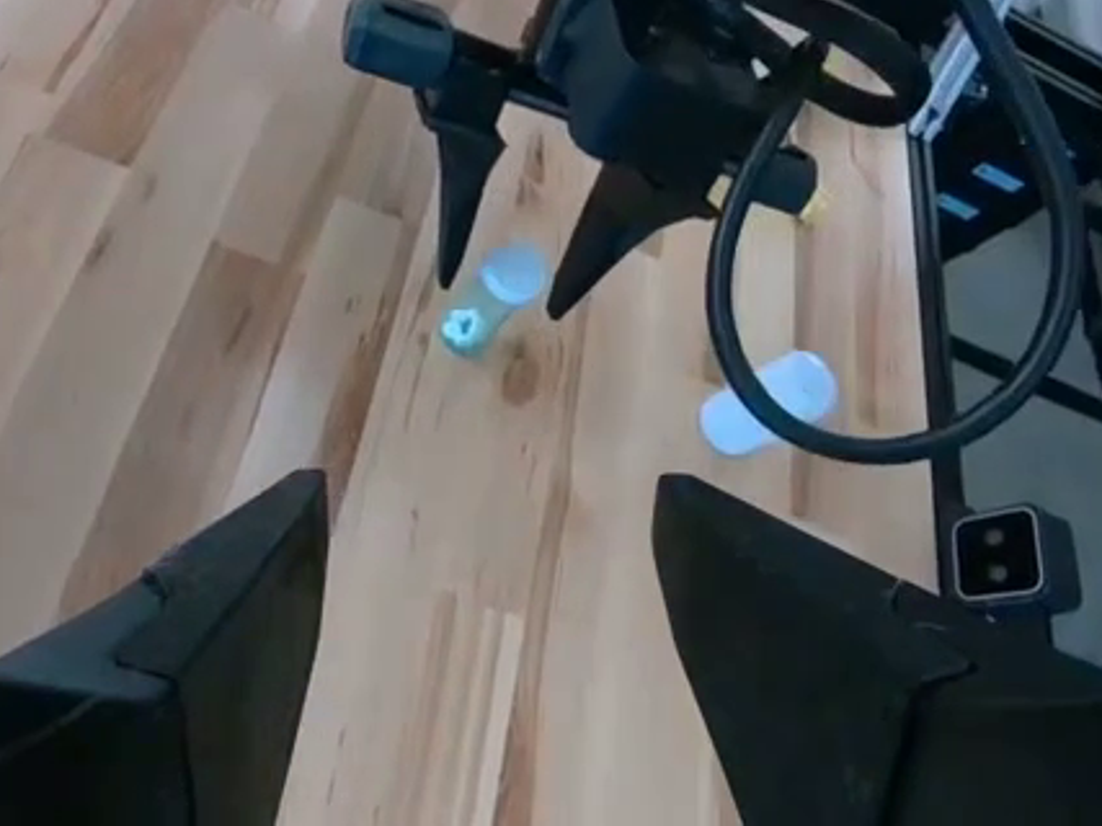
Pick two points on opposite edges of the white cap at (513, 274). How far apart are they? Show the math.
Actual size ≈ 2.9 cm
Endpoints: (481, 274), (548, 274)
Size in pixels = 548 − 481 = 67 px
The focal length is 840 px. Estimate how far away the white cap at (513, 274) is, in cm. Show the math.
Distance from the camera = focal length × actual size ÷ size in pixels = 840 × 2.9 ÷ 67 = 36.4 cm
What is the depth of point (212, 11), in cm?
42.0
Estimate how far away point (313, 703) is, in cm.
31.3
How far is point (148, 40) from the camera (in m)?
0.40
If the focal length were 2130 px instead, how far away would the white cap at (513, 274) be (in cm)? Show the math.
Distance from the camera = focal length × actual size ÷ size in pixels = 2130 × 2.9 ÷ 67 = 92.2 cm
